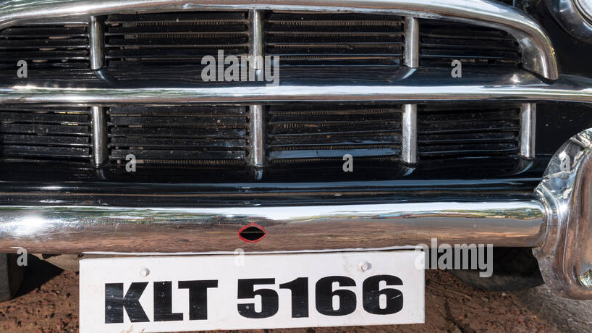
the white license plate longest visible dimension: 21.7 inches
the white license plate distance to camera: 39.4 inches
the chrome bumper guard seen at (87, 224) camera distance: 35.9 inches
